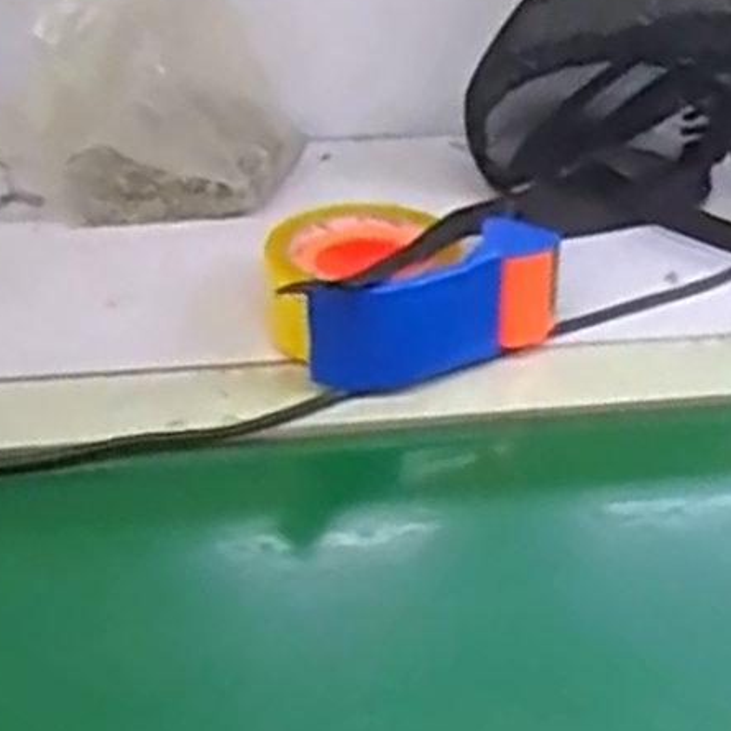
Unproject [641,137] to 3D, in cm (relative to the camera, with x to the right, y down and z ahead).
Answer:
(20.0, -16.5, 91.6)

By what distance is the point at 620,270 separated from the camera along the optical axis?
778 mm

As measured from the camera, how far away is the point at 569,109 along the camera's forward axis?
2.749ft

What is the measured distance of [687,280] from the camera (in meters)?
0.786

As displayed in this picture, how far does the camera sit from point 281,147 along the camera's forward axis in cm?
83.9

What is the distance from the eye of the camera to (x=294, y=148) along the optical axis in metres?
0.866

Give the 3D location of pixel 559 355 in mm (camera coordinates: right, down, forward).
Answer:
(109, -5, 707)

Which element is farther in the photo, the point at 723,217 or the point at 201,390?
the point at 723,217

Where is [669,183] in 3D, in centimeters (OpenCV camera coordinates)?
(20.5, -12.2, 85.0)

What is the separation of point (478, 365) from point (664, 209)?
229 mm

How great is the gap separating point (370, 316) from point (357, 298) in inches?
0.59

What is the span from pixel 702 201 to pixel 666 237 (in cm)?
5.4

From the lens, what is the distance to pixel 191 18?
750 mm

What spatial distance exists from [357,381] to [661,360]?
17.9cm

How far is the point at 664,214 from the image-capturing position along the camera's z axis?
33.24 inches

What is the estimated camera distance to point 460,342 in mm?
685

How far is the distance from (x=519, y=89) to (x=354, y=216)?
6.31 inches

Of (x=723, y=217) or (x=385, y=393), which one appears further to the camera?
(x=723, y=217)

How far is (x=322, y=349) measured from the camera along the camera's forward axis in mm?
667

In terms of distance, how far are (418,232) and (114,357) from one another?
182 mm
